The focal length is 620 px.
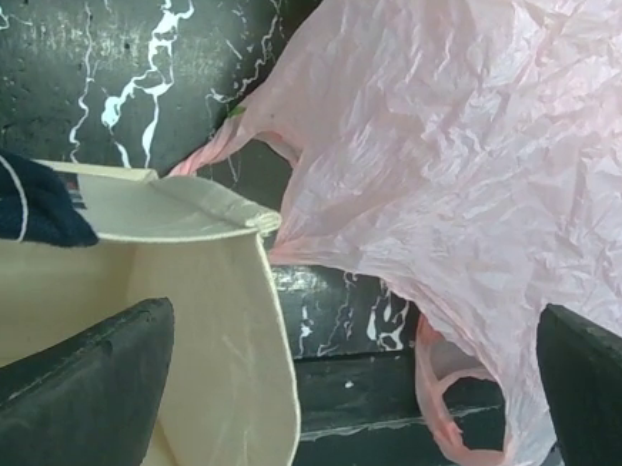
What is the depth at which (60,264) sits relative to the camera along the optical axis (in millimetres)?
418

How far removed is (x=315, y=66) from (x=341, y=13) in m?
0.034

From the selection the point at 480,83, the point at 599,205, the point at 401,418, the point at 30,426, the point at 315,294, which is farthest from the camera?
the point at 401,418

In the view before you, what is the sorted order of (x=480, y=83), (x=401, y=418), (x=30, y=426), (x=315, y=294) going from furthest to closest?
(x=401, y=418) → (x=315, y=294) → (x=480, y=83) → (x=30, y=426)

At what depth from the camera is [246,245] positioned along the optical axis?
0.709 ft

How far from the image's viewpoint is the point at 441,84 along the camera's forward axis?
0.324 metres

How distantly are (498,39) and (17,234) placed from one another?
245 millimetres

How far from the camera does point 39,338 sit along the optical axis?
428 mm

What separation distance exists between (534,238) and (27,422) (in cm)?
37.5

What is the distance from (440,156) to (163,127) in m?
0.207

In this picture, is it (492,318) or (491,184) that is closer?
(491,184)

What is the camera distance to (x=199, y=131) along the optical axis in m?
0.452

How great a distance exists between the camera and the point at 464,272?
0.389m

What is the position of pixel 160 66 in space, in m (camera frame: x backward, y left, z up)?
(-0.434, 0.102, 0.115)

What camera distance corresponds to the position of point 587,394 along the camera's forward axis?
11.2 cm

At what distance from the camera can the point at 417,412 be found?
575mm

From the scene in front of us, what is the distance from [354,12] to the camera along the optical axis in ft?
1.167

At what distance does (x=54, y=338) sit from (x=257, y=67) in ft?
0.780

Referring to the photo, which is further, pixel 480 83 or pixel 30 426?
pixel 480 83

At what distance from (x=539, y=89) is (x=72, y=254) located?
310mm

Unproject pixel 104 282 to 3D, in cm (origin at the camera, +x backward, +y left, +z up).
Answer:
(-43.1, 13.9, -3.4)

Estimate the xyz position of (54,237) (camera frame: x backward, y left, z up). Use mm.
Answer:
(-178, 71, -1)

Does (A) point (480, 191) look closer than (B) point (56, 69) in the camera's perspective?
Yes
